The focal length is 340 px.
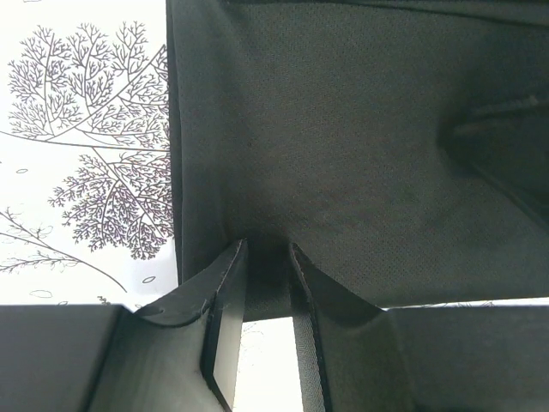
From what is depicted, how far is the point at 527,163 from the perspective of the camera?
114 millimetres

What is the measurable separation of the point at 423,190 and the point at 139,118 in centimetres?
12.4

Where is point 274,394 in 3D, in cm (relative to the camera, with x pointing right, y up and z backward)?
(0.4, -10.8, -19.5)

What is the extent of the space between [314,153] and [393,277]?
77 mm

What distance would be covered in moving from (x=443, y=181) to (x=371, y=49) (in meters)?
0.068

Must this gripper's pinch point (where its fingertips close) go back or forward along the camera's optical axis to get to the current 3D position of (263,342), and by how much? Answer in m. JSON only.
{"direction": "forward", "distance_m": 0.028}

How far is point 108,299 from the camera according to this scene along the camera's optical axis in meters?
0.148

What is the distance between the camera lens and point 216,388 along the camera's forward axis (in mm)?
79

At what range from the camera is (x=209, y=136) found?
0.129m

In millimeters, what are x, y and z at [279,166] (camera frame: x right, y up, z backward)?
(5, 18, -139)

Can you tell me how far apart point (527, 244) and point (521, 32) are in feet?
0.329

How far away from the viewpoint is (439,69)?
133mm

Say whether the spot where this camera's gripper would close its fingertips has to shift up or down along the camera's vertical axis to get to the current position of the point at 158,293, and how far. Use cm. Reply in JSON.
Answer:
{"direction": "down", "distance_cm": 2.0}

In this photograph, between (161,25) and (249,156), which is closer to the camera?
(161,25)

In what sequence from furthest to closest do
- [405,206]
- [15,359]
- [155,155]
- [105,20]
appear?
[405,206] > [155,155] > [105,20] > [15,359]

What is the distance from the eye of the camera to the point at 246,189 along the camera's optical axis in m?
0.140

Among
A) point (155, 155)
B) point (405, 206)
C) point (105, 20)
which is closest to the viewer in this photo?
point (105, 20)

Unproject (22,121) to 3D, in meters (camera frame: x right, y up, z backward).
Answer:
(-0.085, 0.030, -0.115)

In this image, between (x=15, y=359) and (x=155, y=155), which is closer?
(x=15, y=359)

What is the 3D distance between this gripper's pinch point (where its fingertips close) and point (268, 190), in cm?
2.7

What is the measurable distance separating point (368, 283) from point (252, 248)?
6.2 centimetres

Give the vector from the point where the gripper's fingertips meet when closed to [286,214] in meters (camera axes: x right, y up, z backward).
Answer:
(0.009, 0.016, 0.002)

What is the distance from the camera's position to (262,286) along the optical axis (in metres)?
0.159

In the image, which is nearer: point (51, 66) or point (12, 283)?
point (51, 66)

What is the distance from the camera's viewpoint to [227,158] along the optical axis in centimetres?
13.4

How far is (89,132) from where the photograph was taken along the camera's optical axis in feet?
0.397

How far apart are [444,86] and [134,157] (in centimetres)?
12.7
